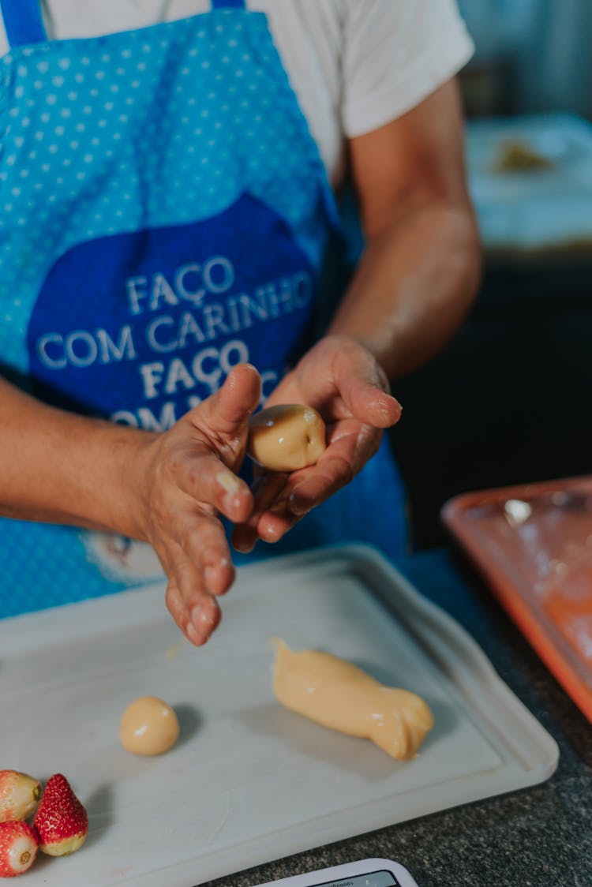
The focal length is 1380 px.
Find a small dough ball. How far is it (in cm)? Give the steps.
Location: (286, 437)
Endpoints: (248, 443), (324, 432)
Apparent size = √((324 - 248)² + (443 - 432)²) = 77 px
Actual size ≈ 4.5 cm
Distance = focal length · actual size / apparent size = 1380 · 4.5 / 77 = 80.6 cm
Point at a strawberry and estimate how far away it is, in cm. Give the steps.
Location: (61, 819)
Endpoints: (57, 773), (63, 855)
Apparent size = √((63 - 57)² + (855 - 773)²) = 82 px
Actual size ≈ 4.4 cm
Distance = focal length · actual size / apparent size = 1380 · 4.4 / 82 = 74.0 cm
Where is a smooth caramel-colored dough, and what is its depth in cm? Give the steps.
Location: (350, 701)
Endpoints: (275, 664), (425, 736)
Apparent size = √((425 - 275)² + (736 - 664)²) = 166 px
Actual size ≈ 9.8 cm
Distance = focal length · actual size / apparent size = 1380 · 9.8 / 166 = 81.5 cm
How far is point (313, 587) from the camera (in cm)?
95.5
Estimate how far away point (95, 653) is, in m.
0.895
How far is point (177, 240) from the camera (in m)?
0.928
